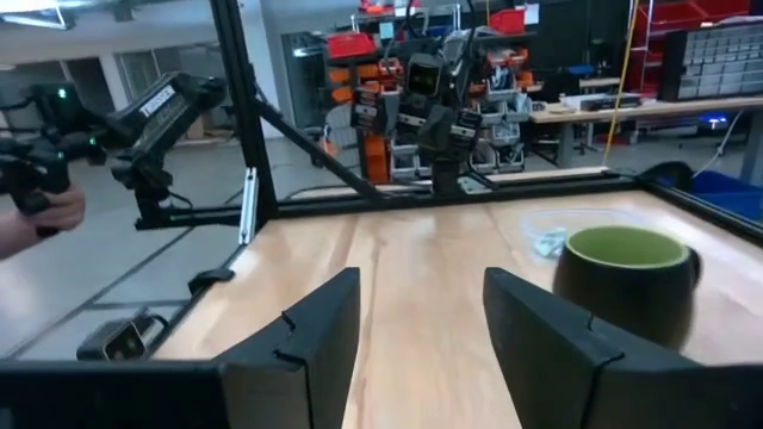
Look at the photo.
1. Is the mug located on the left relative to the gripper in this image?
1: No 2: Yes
1: No
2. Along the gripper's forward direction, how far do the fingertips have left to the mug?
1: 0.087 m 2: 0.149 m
2: 0.149 m
